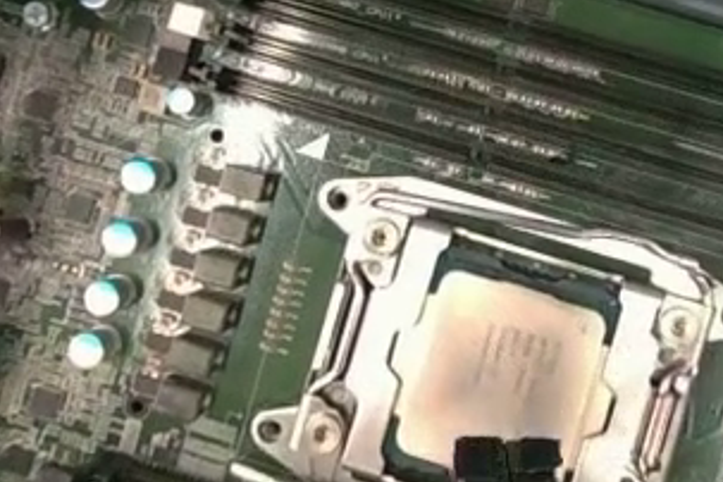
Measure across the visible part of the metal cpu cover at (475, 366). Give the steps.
True size ~ 8.2 cm
Edge pixels: (325, 327), (681, 420)
Size in pixels = sqrt((681 - 325)**2 + (420 - 327)**2) = 368 px
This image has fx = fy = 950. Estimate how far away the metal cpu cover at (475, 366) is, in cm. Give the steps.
Distance = focal length * true size / size in pixels = 950 * 8.2 / 368 = 21.2 cm
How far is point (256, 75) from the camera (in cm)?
22.0
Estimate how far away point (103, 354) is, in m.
0.21
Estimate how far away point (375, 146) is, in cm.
22.0
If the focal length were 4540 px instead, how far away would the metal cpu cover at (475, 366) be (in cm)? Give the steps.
Distance = focal length * true size / size in pixels = 4540 * 8.2 / 368 = 101.2 cm
